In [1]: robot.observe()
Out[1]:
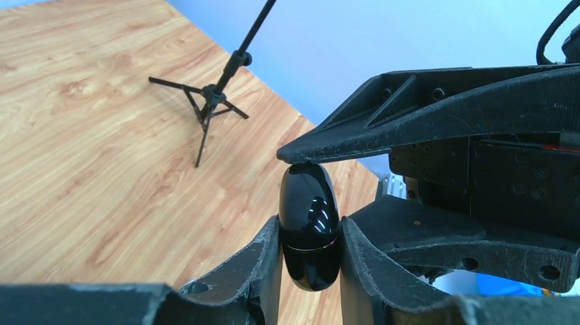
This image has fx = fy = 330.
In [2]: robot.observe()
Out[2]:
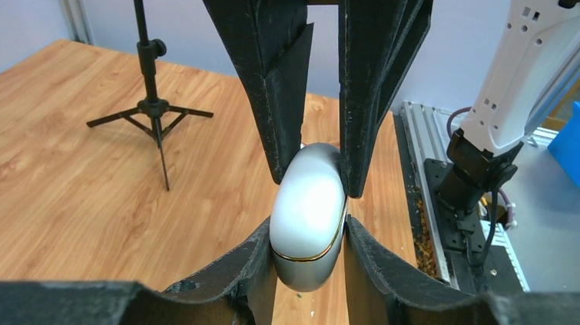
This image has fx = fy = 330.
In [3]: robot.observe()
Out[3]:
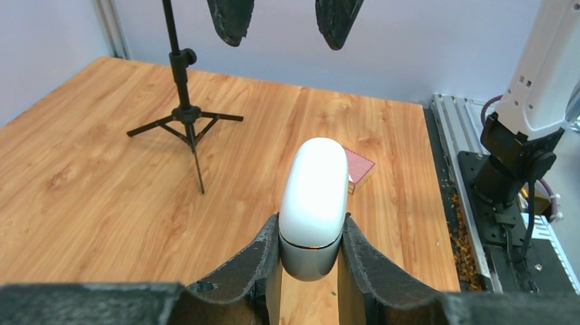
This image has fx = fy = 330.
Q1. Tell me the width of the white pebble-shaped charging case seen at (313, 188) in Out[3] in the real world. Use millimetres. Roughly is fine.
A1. 22

